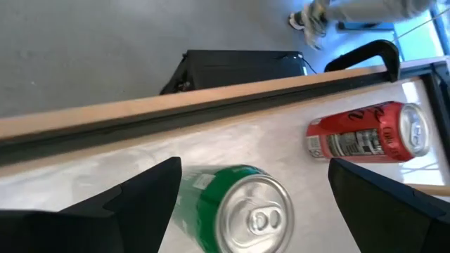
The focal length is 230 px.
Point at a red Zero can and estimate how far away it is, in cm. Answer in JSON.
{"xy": [378, 133], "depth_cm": 22.5}
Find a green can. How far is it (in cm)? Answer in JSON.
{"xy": [233, 211], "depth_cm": 12.7}
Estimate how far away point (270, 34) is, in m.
1.41
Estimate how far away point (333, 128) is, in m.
0.27
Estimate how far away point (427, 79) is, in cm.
48.4
